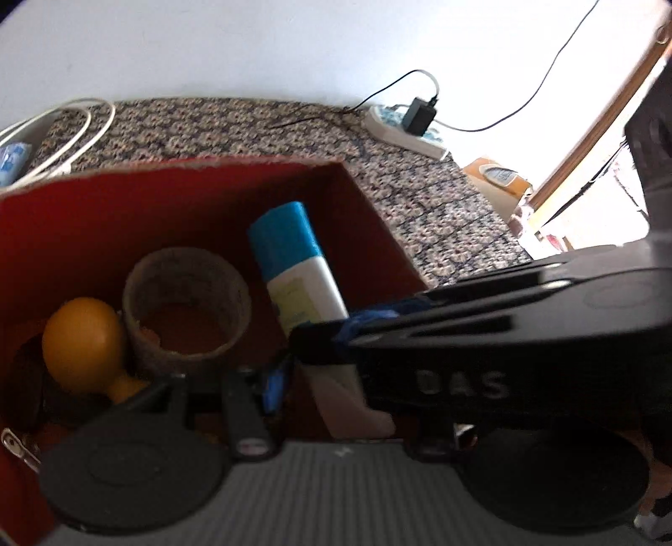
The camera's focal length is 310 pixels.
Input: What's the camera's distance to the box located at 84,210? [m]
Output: Roughly 0.130 m
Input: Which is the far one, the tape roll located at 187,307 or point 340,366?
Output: The tape roll located at 187,307
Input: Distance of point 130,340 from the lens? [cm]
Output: Roughly 14.7 cm
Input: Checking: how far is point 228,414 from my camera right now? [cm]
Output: Roughly 7.2 cm
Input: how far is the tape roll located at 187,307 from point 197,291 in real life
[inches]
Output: Roughly 0.9 in
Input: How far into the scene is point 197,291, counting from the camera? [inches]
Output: Roughly 8.5 in
